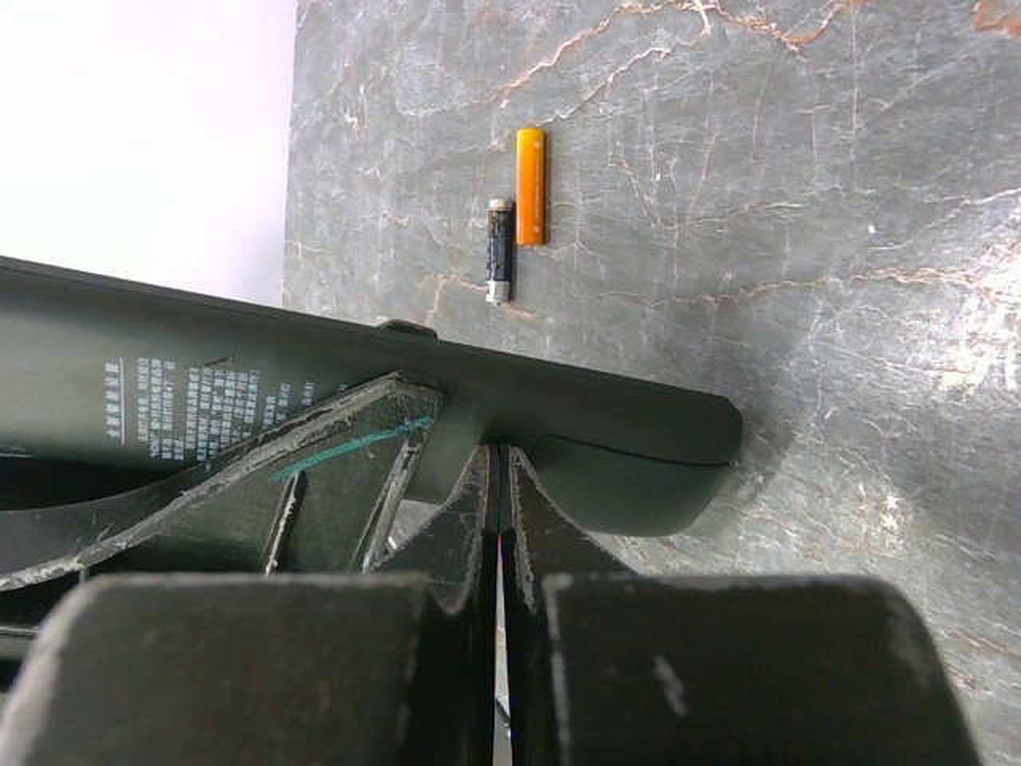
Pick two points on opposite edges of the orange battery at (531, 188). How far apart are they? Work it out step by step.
Real span ≈ 4.3 cm
Endpoints: (531, 126), (531, 244)
Span in pixels = 244 - 126 = 118 px
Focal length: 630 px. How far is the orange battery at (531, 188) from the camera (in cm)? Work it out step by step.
Distance = focal length × real span / span in pixels = 630 × 4.3 / 118 = 23.0 cm
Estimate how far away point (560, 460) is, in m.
0.154
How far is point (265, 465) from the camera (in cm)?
13.4
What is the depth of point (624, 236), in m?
0.207
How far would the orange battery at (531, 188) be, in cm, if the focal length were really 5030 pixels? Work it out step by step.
Distance = focal length × real span / span in pixels = 5030 × 4.3 / 118 = 183.3 cm
